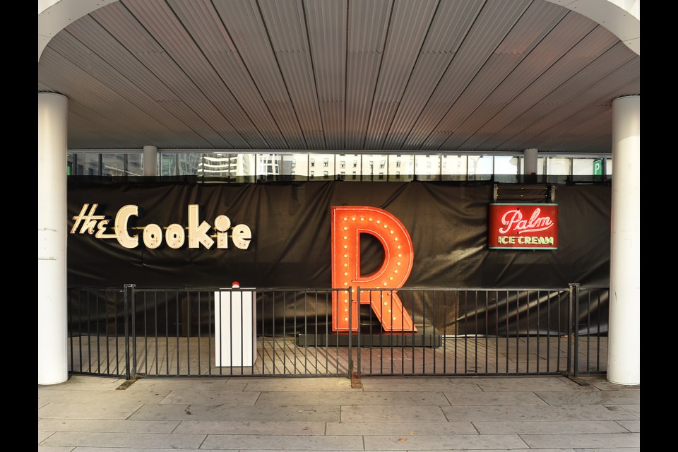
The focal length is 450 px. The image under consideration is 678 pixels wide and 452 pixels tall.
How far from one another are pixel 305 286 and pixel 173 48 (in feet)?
16.8

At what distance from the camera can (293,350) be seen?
766 centimetres

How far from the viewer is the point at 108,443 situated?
4078 millimetres

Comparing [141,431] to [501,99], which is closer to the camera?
[141,431]

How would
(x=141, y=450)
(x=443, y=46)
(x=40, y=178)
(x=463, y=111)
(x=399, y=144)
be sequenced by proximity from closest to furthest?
1. (x=141, y=450)
2. (x=443, y=46)
3. (x=40, y=178)
4. (x=463, y=111)
5. (x=399, y=144)

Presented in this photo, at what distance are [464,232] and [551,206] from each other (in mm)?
1719

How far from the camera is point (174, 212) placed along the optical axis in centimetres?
886

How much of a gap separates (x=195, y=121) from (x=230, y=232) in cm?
222

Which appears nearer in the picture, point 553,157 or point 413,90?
point 413,90

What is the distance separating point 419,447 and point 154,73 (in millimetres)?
4988

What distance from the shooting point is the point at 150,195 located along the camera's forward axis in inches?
348

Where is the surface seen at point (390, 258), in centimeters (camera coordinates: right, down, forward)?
(91, 56, 793)

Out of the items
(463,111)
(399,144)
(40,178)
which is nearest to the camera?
(40,178)

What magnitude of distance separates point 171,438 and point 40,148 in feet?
13.0

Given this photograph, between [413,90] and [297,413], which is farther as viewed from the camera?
[413,90]

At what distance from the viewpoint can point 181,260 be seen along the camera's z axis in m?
8.83

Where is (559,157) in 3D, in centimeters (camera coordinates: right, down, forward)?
(516, -161, 1060)

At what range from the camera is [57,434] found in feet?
13.9

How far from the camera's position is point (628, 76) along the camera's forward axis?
5.36 m

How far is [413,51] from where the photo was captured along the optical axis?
485cm

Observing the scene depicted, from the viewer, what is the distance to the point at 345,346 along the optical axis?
775cm

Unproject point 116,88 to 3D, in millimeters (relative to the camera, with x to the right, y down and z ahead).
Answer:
(-2935, -1815, 5992)

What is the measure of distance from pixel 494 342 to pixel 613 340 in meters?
2.66
